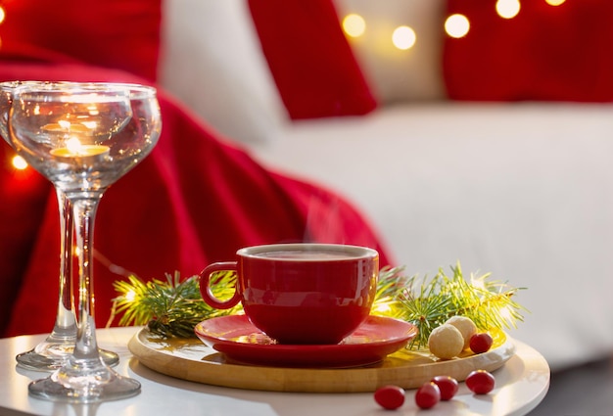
Prompt: I'm curious how wide the coupe glass at pixel column 82, row 174 is.
Response: 7.7 centimeters.

Prompt: Tell me the distance from the viewpoint to the red cup at pixel column 300, row 290.
Response: 105.3 centimeters.

Prompt: Quick one: the red saucer or the coupe glass at pixel column 82, row 174, which is bigger?
Response: The coupe glass.

